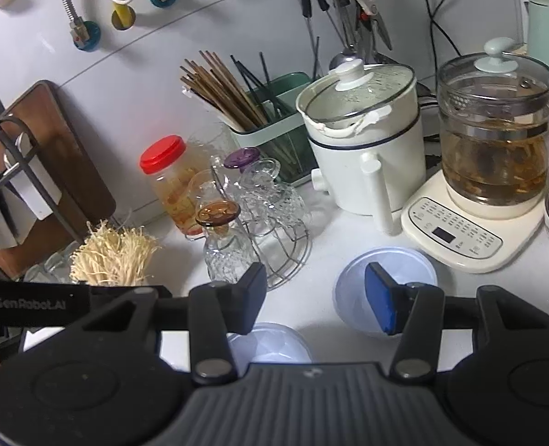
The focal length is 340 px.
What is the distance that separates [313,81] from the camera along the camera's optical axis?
55.5 centimetres

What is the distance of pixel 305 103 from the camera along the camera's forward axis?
472 millimetres

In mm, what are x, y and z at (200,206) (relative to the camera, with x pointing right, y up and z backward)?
(-105, 22, -468)

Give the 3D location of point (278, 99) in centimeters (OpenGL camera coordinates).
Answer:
(0.5, 21.5, -56.6)

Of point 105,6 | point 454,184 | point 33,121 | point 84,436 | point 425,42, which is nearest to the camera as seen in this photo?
point 84,436

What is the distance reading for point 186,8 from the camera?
19.38 inches

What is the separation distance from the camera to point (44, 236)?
1.879 ft

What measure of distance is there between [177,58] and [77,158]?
0.853 feet

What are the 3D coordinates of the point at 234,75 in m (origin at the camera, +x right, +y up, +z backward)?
(-0.077, 0.263, -0.570)

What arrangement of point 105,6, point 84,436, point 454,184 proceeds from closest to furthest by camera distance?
1. point 84,436
2. point 454,184
3. point 105,6

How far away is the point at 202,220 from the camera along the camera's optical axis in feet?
1.358

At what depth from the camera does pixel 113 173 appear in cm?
63.0

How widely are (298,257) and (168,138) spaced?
323mm

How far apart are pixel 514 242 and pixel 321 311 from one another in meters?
0.258

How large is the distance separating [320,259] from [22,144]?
51.2 centimetres

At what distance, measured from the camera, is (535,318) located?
0.063 m

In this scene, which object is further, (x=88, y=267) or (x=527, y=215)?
(x=88, y=267)

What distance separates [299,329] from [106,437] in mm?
390

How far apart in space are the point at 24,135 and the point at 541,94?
0.723 meters

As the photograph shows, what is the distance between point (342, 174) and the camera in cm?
46.4

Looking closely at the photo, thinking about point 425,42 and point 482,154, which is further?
point 425,42

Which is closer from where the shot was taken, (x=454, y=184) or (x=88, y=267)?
(x=454, y=184)

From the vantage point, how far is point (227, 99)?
52.4 centimetres
